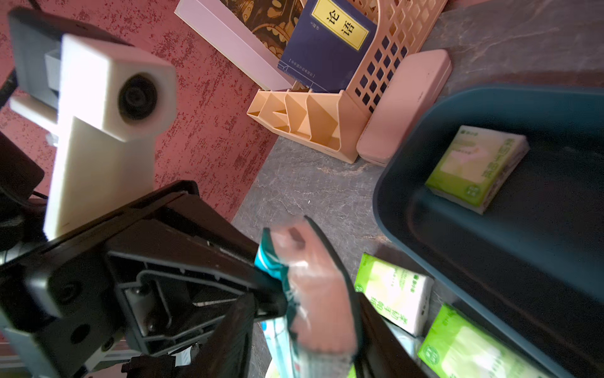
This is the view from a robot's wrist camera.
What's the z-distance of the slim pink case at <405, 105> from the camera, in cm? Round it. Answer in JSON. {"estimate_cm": 29}
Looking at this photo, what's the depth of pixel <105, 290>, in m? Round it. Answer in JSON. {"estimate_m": 0.10}
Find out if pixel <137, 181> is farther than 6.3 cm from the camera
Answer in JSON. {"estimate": true}
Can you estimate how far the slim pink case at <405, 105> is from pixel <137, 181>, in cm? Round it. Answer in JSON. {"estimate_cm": 31}
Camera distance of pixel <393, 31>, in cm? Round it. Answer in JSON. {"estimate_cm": 31}
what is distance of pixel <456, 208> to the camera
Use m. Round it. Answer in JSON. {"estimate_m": 0.23}
